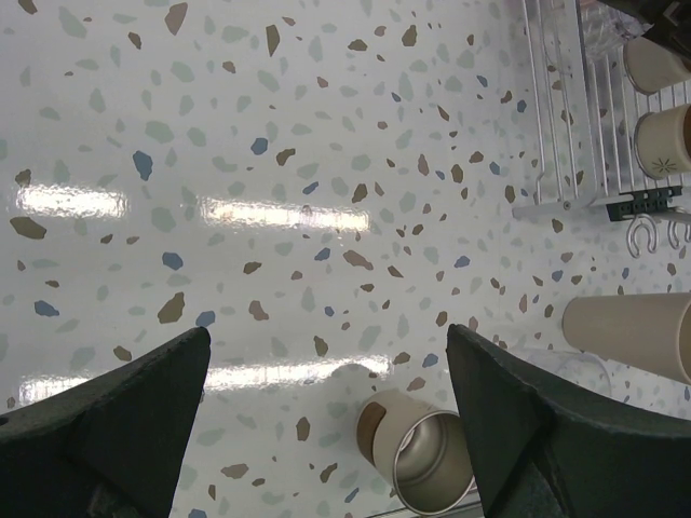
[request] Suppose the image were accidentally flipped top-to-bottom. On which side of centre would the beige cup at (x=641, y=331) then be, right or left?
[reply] right
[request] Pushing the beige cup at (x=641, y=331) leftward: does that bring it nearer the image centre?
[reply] yes
